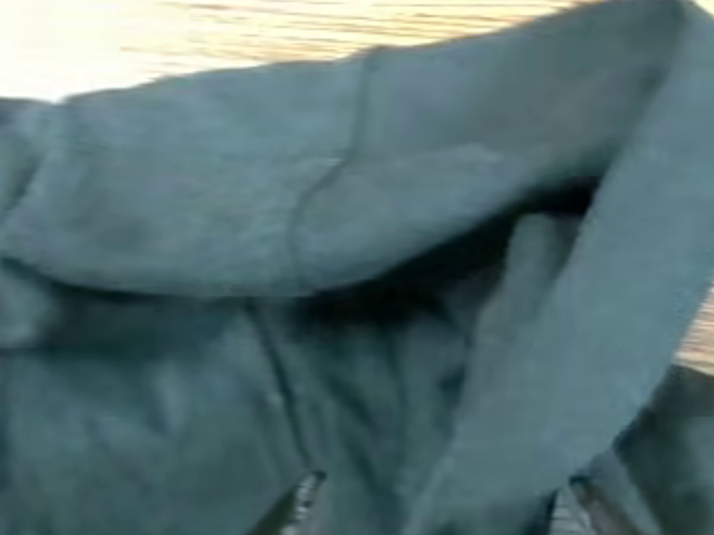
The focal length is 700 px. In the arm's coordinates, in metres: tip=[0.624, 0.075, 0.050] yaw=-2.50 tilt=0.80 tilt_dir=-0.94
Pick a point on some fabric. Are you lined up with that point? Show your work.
Fabric: at (155, 295)
Where the gripper would land if it went straight down: (456, 508)
Offset right in the picture ≈ -0.063 m
Offset up in the picture ≈ 0.042 m
Picture right, in the arm's axes = (cos(yaw), sin(yaw)) = (cos(-2.50), sin(-2.50)) = (-0.801, -0.598)
Picture up, in the arm's axes = (-sin(yaw), cos(yaw)) = (0.598, -0.801)
Move = offset right × picture right + offset up × picture up = -0.063 × (-0.801, -0.598) + 0.042 × (0.598, -0.801) = (0.076, 0.004) m
Target = tip + move = (0.624, 0.075) + (0.076, 0.004) = (0.700, 0.079) m
Length of the move = √(0.076² + 0.004²) = 0.076 m
Lined up (within 0.02 m)? 0.076 ≥ 0.02, so no
